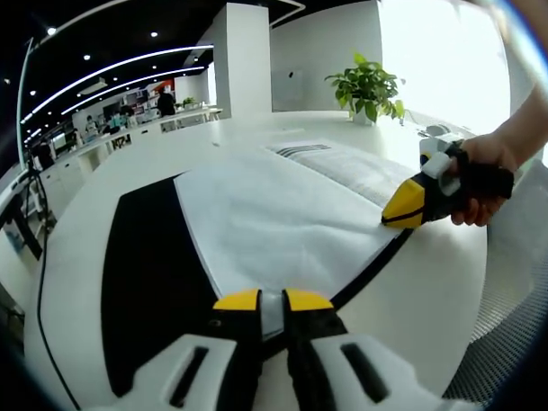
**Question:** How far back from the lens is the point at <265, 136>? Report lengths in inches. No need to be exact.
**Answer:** about 21 inches

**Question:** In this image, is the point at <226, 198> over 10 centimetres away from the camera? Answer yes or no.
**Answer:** yes

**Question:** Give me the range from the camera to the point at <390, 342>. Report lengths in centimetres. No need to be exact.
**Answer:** about 8 centimetres

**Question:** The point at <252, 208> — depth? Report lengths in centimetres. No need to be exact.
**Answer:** about 21 centimetres

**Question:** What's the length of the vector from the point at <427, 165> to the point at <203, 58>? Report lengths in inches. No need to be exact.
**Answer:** about 288 inches

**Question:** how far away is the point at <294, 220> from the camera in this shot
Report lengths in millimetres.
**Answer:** about 184 millimetres

